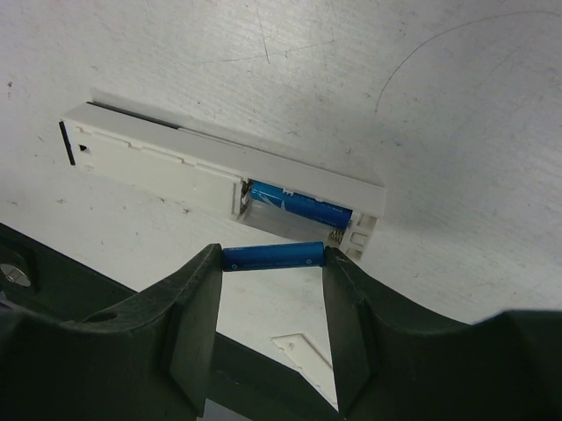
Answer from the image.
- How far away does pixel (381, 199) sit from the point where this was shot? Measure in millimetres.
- 145 millimetres.
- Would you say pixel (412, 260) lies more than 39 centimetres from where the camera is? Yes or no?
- No.
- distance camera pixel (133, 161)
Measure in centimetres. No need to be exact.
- 16 centimetres.
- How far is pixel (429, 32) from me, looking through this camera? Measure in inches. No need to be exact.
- 4 inches.
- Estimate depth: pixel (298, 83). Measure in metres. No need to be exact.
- 0.14 metres.
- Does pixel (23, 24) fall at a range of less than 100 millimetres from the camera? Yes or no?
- No.
